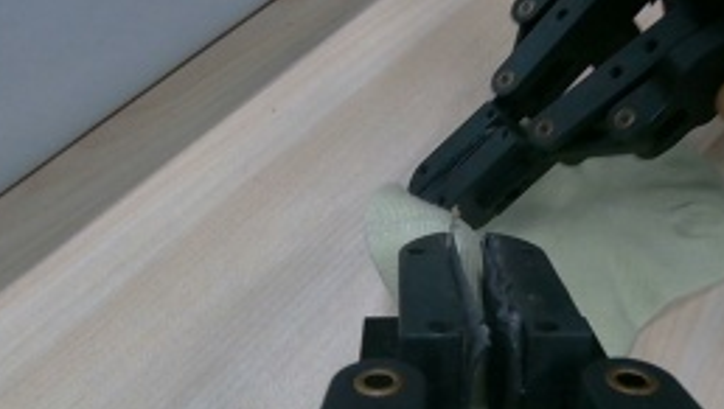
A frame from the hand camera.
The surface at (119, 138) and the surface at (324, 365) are 11.4 centimetres apart.
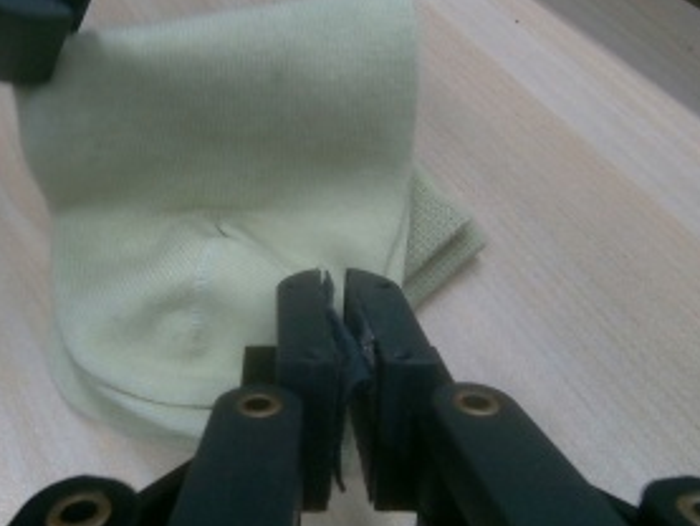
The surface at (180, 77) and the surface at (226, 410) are 5.6 centimetres apart.
